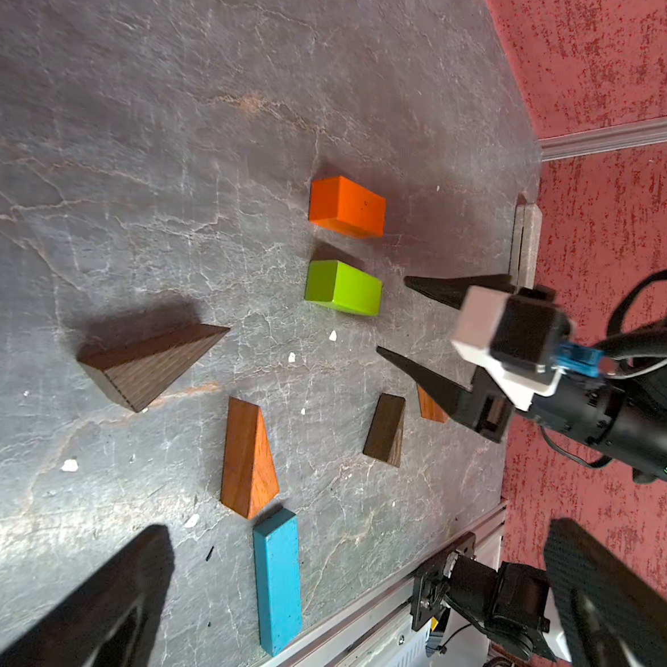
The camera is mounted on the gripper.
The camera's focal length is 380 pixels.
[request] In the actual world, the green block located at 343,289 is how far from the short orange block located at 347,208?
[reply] 5.5 cm.
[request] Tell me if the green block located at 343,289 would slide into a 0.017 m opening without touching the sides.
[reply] No.
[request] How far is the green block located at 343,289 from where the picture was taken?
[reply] 28.5 cm.
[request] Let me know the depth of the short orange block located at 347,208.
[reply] 28.2 cm.
